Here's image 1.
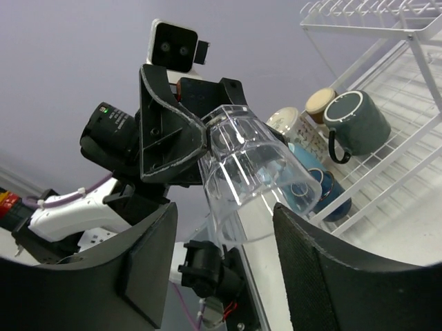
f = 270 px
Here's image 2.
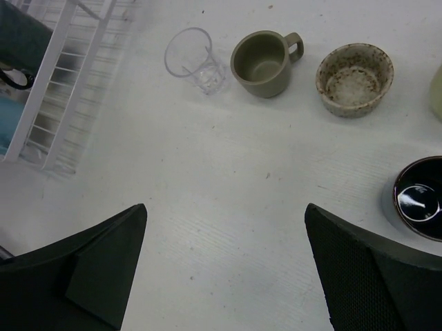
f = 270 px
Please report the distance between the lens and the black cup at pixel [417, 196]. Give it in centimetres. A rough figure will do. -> 26 centimeters.
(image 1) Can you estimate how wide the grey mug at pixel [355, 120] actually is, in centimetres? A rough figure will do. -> 9 centimeters.
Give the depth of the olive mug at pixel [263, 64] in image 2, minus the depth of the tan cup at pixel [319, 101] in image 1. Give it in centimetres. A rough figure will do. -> -19 centimeters.
